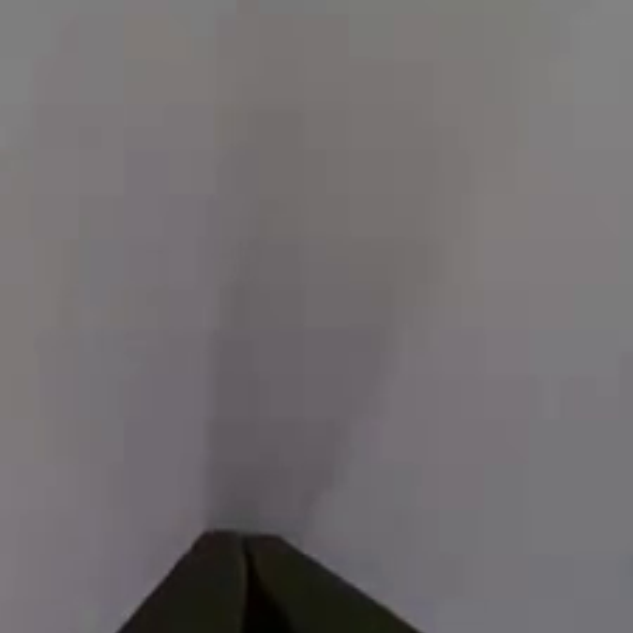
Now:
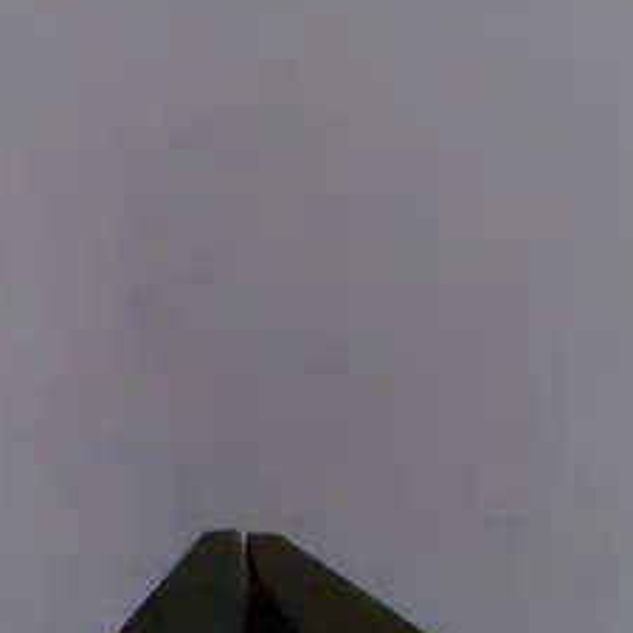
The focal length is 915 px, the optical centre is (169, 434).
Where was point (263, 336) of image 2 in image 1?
out of view
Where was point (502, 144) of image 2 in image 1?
out of view
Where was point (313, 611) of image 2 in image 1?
on the gripper
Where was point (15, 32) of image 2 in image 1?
out of view
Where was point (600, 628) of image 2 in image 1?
out of view
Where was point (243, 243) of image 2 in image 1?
out of view
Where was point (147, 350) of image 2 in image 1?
out of view
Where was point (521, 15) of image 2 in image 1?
out of view
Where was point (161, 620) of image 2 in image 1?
on the gripper
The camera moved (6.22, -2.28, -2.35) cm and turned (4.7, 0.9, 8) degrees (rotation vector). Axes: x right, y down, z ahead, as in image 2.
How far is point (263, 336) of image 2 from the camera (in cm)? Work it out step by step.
In image 1: out of view, so can't triangulate
Depth by eye: about 13.0 cm
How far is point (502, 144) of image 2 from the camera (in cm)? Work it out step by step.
In image 1: out of view, so can't triangulate
Depth by eye: about 12.9 cm
